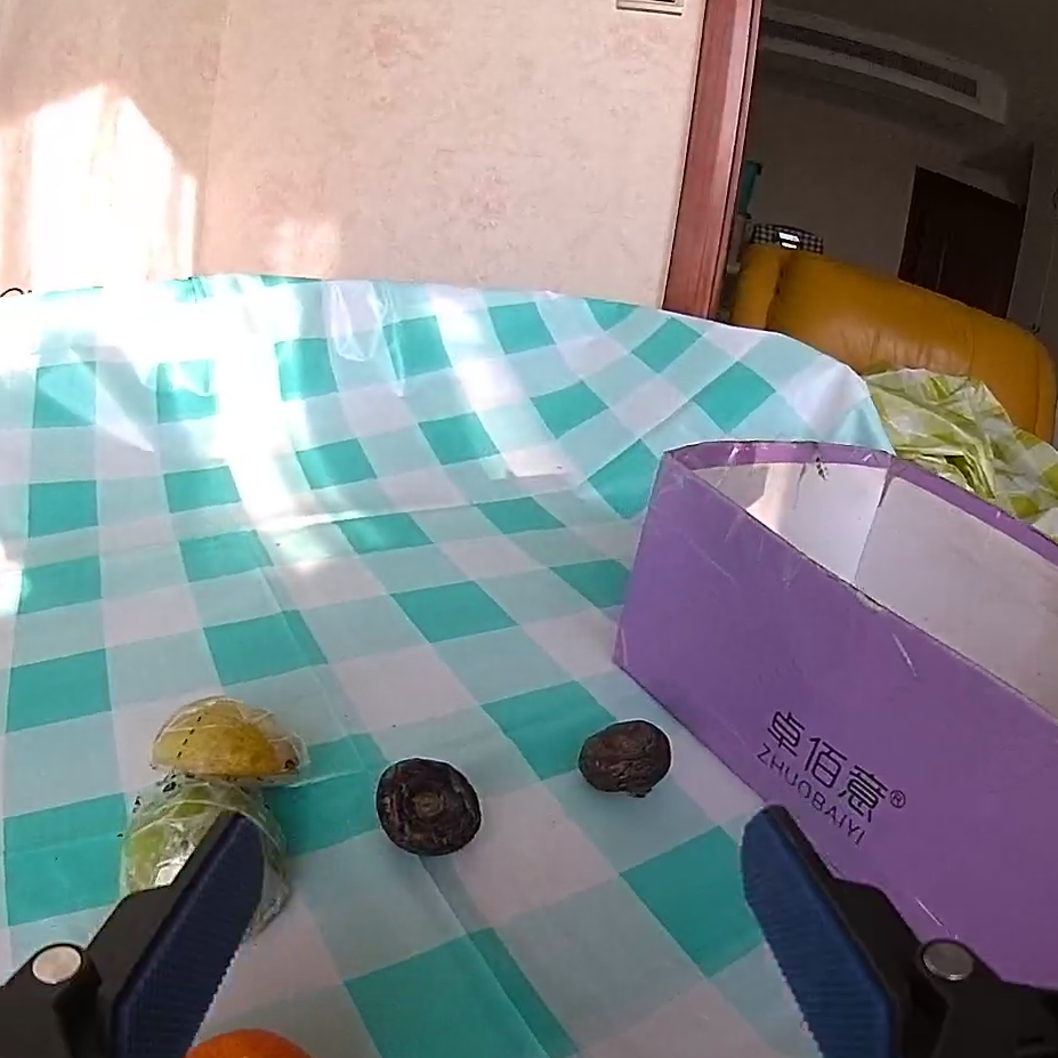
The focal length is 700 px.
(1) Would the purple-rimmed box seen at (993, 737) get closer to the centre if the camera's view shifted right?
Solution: yes
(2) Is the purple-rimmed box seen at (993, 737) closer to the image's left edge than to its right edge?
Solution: no
